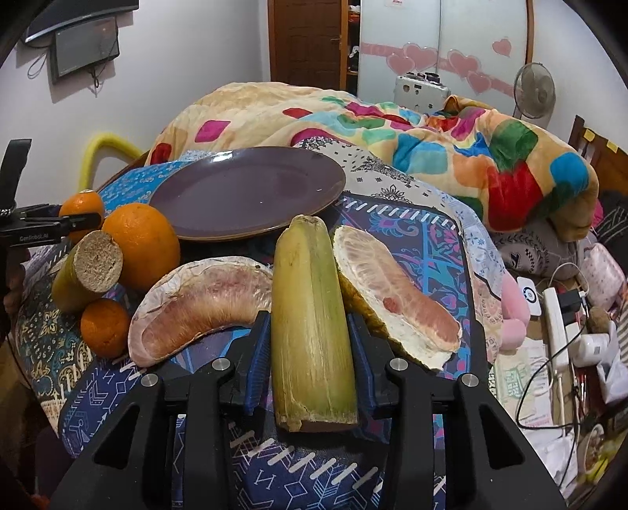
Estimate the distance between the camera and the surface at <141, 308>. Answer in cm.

Roughly 11.0 cm from the viewpoint.

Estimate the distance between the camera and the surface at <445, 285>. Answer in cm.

Roughly 14.7 cm from the viewpoint.

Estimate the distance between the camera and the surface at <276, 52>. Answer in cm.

Roughly 188.7 cm from the viewpoint.

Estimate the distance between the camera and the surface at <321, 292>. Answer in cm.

Roughly 10.8 cm from the viewpoint.

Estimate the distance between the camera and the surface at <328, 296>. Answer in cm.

Roughly 10.7 cm from the viewpoint.

